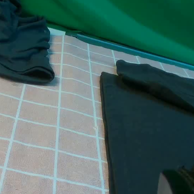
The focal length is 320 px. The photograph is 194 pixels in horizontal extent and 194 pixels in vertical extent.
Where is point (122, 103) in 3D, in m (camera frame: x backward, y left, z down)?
(-0.454, -0.035, 0.010)

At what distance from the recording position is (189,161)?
0.390 meters

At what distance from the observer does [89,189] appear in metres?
0.298

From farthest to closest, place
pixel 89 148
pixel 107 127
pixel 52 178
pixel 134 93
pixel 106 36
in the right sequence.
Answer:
1. pixel 106 36
2. pixel 134 93
3. pixel 107 127
4. pixel 89 148
5. pixel 52 178

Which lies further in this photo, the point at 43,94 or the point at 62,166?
the point at 43,94

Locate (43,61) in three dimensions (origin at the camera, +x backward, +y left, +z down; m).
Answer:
(-0.452, 0.076, -0.051)

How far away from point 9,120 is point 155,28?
0.397 metres

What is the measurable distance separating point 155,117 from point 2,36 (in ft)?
0.819

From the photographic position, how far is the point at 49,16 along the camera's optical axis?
2.031 ft

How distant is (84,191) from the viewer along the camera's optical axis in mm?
295

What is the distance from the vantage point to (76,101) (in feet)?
1.386

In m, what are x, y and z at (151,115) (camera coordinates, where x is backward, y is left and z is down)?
(-0.453, -0.075, 0.025)

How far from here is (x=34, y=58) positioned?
1.501ft

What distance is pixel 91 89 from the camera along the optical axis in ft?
1.506

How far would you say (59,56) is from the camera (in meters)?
0.518

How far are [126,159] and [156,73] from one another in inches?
9.80

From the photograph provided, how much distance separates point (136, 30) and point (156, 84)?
0.604ft

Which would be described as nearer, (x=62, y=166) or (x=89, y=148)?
(x=62, y=166)

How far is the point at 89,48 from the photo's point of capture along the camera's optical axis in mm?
585

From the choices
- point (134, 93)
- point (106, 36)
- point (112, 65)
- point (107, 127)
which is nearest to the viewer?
point (107, 127)

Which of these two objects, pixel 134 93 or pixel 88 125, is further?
pixel 134 93

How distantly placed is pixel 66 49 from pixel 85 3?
11.0cm

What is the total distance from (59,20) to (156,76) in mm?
217
